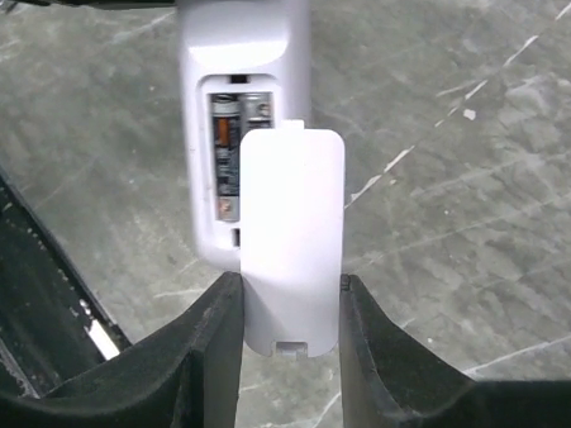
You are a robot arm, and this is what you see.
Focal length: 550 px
Pixel (x=127, y=58) has a depth from the camera of 383 mm.
The real-world distance between pixel (x=331, y=84) and pixel (x=79, y=313) is approximately 223 mm.
In the real scene, pixel (x=353, y=258) and pixel (x=127, y=58) are separated by 208 mm, point to point.
Comparing pixel (x=246, y=72) and pixel (x=331, y=84), the smaller distance from the camera belongs to pixel (x=246, y=72).
